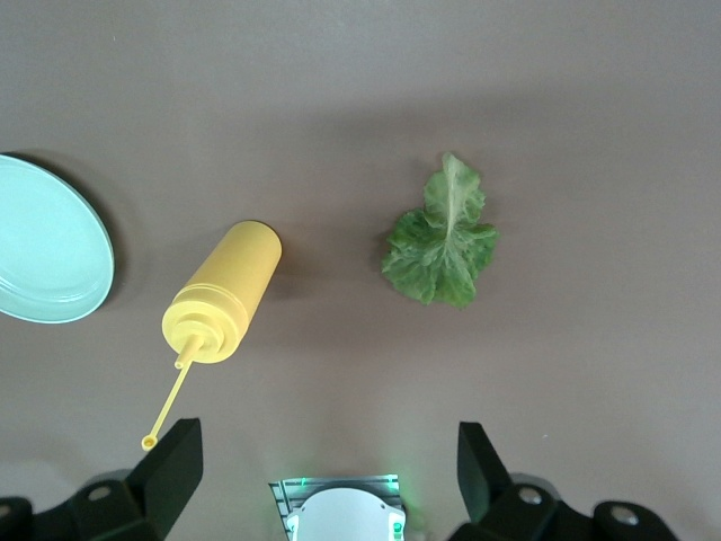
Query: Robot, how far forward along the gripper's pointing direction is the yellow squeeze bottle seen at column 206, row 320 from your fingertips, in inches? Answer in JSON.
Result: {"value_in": 6.5}
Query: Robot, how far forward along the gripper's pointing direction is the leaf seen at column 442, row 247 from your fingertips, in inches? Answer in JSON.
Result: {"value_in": 11.7}
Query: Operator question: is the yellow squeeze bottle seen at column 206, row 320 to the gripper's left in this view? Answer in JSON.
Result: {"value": true}
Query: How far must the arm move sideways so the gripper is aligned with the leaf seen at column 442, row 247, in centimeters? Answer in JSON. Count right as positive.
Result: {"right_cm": 9.6}
